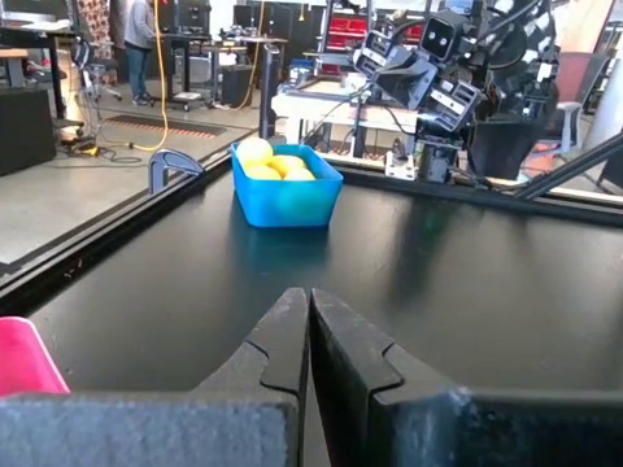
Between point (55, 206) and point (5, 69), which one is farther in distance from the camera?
point (5, 69)

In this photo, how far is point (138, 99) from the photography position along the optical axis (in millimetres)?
4414

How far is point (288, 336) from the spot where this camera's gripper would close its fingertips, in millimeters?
34

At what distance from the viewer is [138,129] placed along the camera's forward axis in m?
3.997

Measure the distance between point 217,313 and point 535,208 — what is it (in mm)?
545

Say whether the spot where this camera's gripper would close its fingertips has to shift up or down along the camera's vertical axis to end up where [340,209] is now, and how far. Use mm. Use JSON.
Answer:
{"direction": "up", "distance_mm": 54}

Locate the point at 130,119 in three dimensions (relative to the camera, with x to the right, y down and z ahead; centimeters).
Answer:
(-189.1, -118.6, 423.3)

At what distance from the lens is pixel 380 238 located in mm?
527

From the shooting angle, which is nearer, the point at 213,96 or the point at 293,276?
the point at 293,276

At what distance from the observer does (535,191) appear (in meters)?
0.691

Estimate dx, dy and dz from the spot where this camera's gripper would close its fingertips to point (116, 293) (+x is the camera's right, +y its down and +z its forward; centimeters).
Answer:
(-17.2, 3.3, 24.6)

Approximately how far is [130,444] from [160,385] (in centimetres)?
26.2

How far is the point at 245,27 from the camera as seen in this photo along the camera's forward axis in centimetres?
418.1

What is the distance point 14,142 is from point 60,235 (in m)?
1.279

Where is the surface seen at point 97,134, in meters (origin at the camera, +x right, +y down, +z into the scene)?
(-1.996, -0.929, 3.759)

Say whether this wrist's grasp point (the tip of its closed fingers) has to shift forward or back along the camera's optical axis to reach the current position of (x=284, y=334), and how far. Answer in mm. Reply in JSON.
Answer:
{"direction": "back", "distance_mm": 33}

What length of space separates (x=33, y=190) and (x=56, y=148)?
2.730 ft

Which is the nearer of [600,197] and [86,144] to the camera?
[600,197]

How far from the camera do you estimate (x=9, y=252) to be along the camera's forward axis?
190.1 centimetres

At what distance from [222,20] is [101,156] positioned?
1.928 meters

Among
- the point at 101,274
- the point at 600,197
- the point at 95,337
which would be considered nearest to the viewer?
the point at 95,337

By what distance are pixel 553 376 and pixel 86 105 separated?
4.530 m

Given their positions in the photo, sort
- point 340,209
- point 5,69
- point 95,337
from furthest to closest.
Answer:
point 5,69 → point 340,209 → point 95,337

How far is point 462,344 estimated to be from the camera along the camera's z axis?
354 mm

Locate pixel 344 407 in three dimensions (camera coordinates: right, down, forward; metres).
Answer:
(0.006, 0.030, 0.073)

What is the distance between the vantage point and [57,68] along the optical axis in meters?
3.495

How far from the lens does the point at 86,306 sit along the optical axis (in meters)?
0.333
